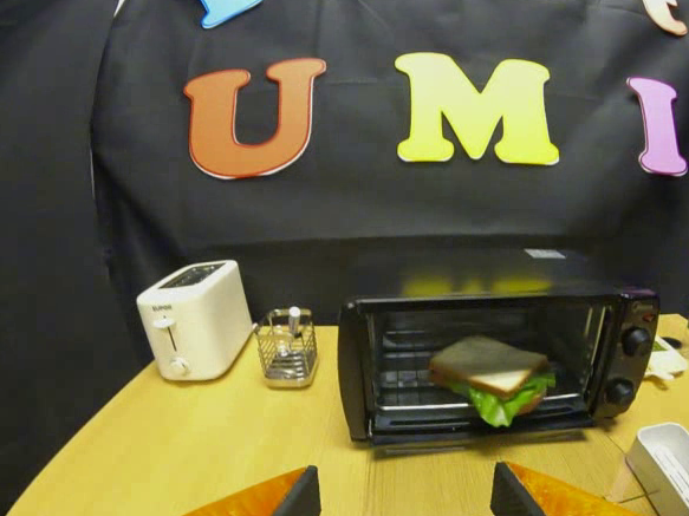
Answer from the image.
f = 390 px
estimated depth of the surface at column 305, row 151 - 71.5 centimeters
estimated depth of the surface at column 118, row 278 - 77.3 centimeters
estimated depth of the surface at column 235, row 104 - 70.7 centimeters
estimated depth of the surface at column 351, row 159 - 71.0 centimeters
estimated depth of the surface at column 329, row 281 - 73.3 centimeters
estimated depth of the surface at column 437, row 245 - 70.5 centimeters
